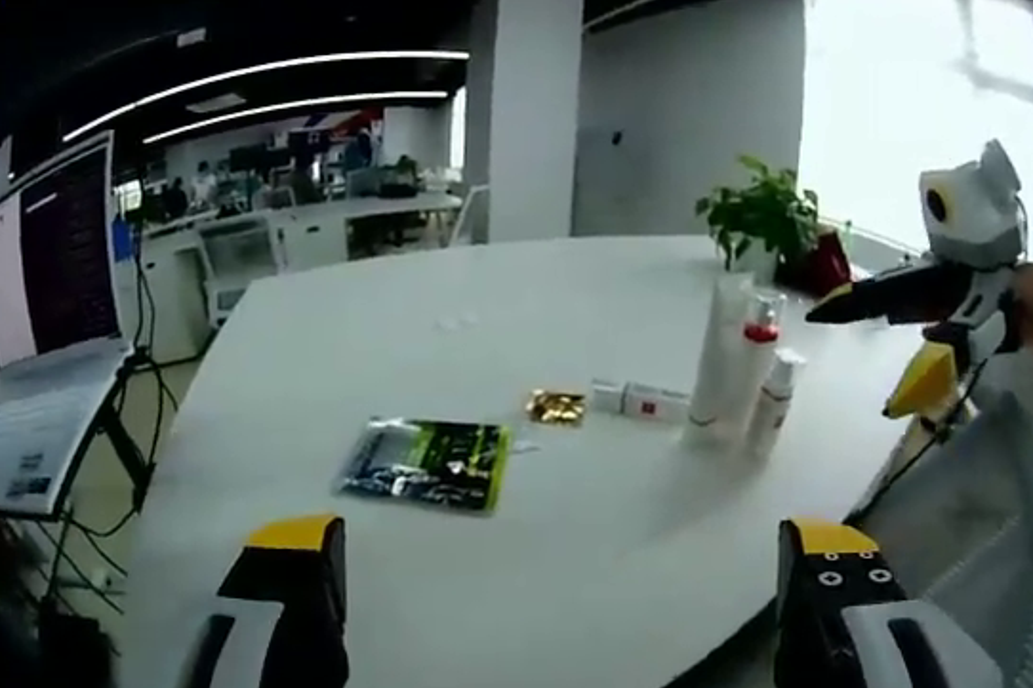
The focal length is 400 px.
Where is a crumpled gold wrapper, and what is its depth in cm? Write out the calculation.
Pixel: (555, 406)
Endpoints: (526, 405), (583, 409)
Apparent size = √((583 − 526)² + (409 − 405)²) = 57 px
Actual size ≈ 6.7 cm
Distance = focal length × actual size / apparent size = 400 × 6.7 / 57 = 47.0 cm
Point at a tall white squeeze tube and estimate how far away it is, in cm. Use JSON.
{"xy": [723, 357], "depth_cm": 36.1}
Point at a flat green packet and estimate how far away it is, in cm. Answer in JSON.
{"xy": [427, 460], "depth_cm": 36.6}
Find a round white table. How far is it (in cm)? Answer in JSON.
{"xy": [515, 513], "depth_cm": 32.1}
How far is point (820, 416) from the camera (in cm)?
45.9
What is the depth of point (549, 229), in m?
3.182
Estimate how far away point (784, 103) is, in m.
2.021
